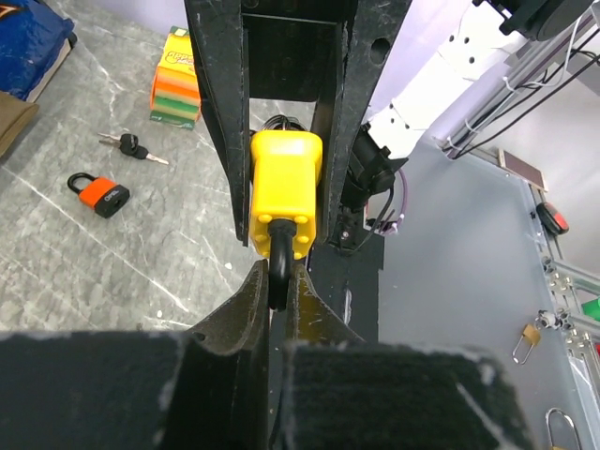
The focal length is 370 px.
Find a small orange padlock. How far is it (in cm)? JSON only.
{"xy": [105, 196], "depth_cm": 45.3}
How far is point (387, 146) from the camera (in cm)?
49.1
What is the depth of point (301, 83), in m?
0.179
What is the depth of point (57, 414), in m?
0.030
